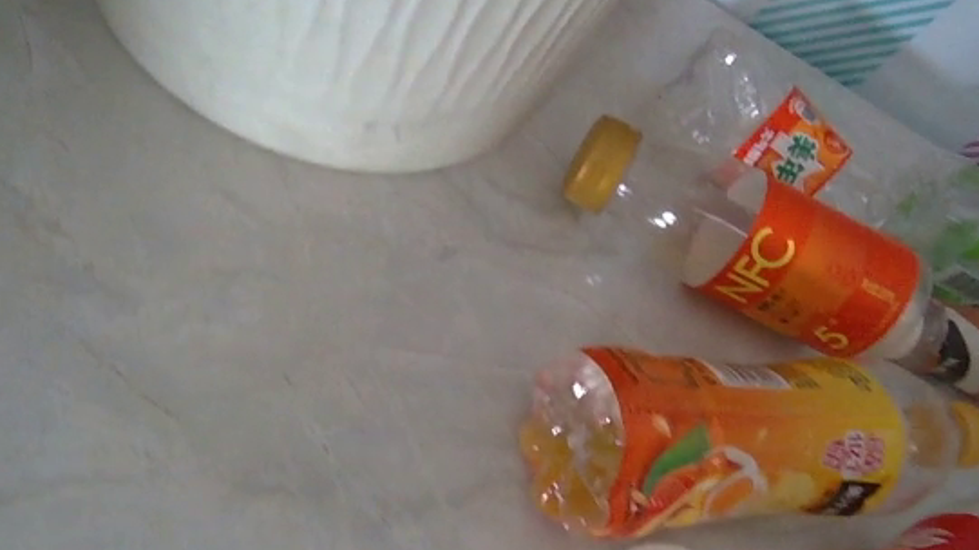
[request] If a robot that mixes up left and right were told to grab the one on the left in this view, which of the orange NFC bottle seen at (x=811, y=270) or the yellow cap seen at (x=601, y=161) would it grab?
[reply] the orange NFC bottle
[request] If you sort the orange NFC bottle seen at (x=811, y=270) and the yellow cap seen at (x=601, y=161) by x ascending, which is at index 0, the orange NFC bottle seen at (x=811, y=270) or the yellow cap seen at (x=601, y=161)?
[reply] the yellow cap
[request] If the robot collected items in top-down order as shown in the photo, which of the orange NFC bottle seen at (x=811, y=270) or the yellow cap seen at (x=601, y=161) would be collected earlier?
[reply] the yellow cap
